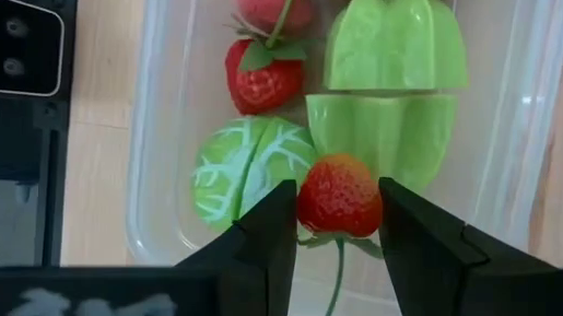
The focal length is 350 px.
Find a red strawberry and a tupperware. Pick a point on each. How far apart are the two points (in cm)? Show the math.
Red strawberry: pixel (265, 86), depth ~ 13.0 cm
Tupperware: pixel (515, 6), depth ~ 13.8 cm
Gap across the image ~ 10.3 cm
Depth gap = 13.8 - 13.0 = 0.8 cm
Straight-line distance = sqrt(gap across the image**2 + depth gap**2) = sqrt(10.3**2 + 0.8**2) = 10.3 cm
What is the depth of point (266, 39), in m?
0.134
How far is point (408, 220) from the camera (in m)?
0.079
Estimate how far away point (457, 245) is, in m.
0.064
